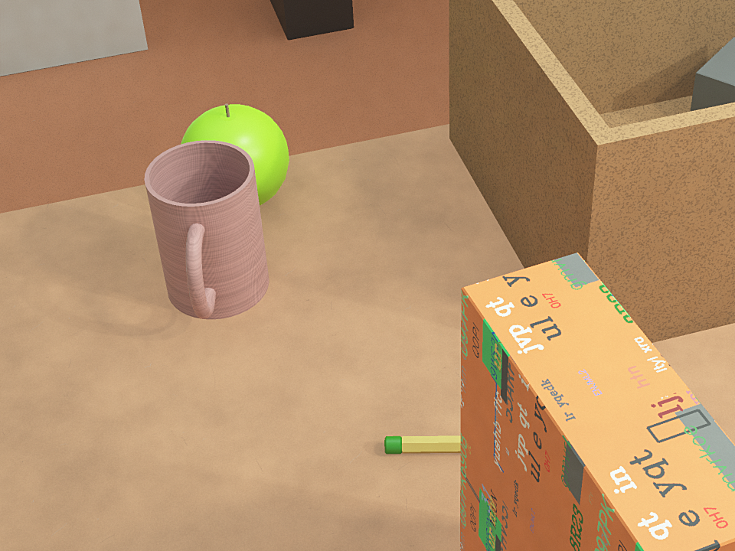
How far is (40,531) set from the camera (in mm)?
724

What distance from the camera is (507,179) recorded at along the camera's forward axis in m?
0.869

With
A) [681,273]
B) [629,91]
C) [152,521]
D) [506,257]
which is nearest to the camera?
[152,521]

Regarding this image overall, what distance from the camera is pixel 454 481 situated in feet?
2.418

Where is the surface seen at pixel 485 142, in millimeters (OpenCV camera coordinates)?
(85, -96, 902)

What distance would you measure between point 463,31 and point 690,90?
229mm

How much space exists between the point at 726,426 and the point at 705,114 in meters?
0.191

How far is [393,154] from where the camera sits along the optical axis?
98.2cm

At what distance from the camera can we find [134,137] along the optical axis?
8.369ft

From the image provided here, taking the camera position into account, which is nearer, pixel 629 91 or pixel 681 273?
pixel 681 273

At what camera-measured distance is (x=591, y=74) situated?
0.977 meters

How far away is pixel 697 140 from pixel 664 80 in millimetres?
304

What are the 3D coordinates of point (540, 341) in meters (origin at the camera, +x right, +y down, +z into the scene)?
(0.072, 0.028, 0.524)

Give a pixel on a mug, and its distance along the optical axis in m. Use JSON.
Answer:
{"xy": [208, 228], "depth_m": 0.798}

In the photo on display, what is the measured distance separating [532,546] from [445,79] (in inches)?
85.40

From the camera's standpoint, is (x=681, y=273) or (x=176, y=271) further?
(x=176, y=271)

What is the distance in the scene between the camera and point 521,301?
1.780ft

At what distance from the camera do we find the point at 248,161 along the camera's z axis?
819 mm
